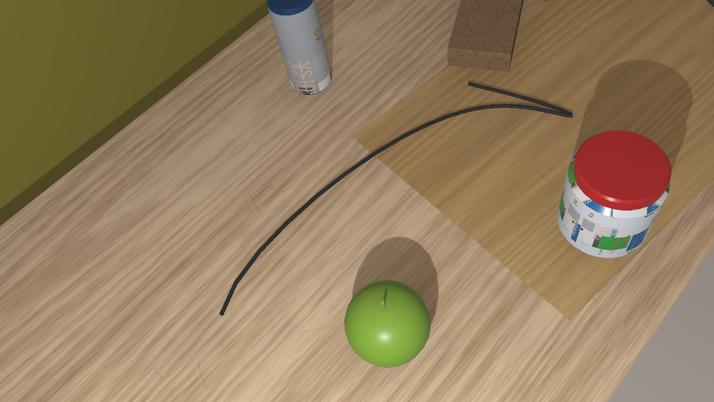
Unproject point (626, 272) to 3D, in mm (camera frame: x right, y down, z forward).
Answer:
(261, 69, 622)

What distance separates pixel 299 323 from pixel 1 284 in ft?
1.114

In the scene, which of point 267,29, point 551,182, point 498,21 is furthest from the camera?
point 267,29

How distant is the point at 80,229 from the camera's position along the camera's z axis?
0.731m

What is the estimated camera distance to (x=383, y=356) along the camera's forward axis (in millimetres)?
553

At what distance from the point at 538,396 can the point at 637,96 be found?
0.374 metres

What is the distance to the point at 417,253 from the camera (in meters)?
0.661

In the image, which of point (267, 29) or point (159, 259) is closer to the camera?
point (159, 259)

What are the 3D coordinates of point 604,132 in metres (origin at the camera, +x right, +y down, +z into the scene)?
(0.228, -0.063, 0.593)

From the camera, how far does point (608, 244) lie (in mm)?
604

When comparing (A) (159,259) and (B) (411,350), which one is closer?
(B) (411,350)

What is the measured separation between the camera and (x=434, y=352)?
60.2cm

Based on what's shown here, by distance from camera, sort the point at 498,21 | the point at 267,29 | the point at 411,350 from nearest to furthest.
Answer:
1. the point at 411,350
2. the point at 498,21
3. the point at 267,29

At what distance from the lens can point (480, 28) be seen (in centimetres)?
78.7

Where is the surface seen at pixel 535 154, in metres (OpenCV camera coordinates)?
(0.198, -0.052, 0.710)

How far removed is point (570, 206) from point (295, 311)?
0.285m

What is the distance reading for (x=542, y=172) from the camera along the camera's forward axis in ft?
2.283

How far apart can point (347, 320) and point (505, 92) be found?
351 millimetres

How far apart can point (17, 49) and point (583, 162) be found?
62.0cm

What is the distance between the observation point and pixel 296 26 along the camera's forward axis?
0.706 meters

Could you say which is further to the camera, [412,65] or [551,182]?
[412,65]

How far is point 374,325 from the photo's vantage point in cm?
55.0

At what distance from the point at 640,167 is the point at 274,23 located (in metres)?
0.409
